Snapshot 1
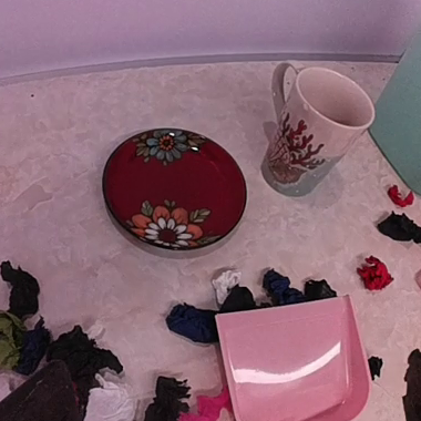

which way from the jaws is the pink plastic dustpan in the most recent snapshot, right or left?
Right
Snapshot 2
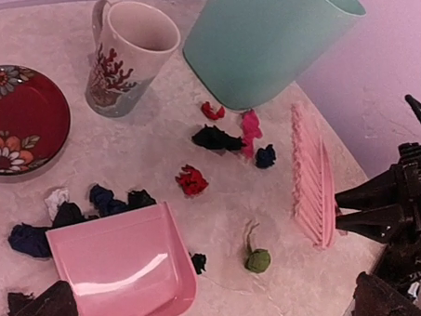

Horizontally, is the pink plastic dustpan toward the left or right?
Left
